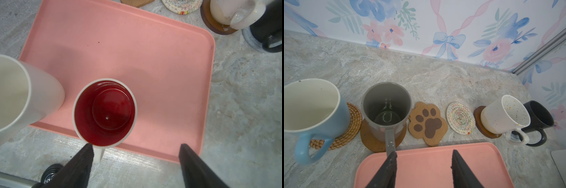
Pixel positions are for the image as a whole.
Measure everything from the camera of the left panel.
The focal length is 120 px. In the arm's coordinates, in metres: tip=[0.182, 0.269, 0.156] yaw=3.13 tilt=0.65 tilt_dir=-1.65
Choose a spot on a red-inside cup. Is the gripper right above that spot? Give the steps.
Red-inside cup: at (104, 112)
Spot straight below the gripper: (132, 133)
Error right in the image ≈ -0.051 m
Error up in the image ≈ 0.022 m
Image right, in the arm's axes = (cos(yaw), sin(yaw)) = (cos(3.13), sin(3.13)) = (-1.000, 0.012)
Image up, in the arm's axes = (-sin(yaw), cos(yaw)) = (-0.012, -1.000)
Move = error right × image right + error up × image up = -0.051 × (-1.000, 0.012) + 0.022 × (-0.012, -1.000) = (0.051, -0.023) m
Goal = tip + move = (0.182, 0.269) + (0.051, -0.023) = (0.233, 0.246) m
Length of the move = √(0.051² + (-0.023)²) = 0.056 m
Lined up (within 0.02 m)? 0.056 ≥ 0.02, so no
